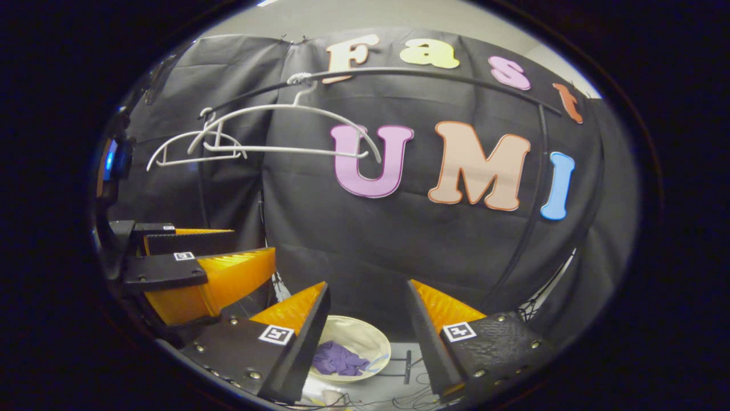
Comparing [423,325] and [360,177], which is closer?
[423,325]

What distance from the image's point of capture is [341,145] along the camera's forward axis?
63.0 centimetres

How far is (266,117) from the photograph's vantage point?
2.059 feet

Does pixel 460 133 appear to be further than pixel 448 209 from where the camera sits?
No

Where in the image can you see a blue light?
(110, 160)

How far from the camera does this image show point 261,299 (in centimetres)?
80.9

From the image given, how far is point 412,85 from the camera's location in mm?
486

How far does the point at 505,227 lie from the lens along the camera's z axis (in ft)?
1.70

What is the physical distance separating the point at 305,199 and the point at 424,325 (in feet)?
2.35

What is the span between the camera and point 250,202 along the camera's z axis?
72.3 cm

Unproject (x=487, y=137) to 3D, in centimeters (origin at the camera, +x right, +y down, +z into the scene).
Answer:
(39.8, -26.8, 45.5)

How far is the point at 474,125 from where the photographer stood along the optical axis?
18.11 inches

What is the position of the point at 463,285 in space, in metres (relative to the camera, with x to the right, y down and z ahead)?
(0.409, 0.357, 0.625)

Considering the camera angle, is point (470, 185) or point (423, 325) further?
point (470, 185)

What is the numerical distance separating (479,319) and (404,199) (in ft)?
1.85

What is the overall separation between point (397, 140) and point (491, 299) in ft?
2.87

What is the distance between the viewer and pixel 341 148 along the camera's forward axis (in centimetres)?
63.3

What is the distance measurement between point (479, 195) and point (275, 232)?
2.990ft
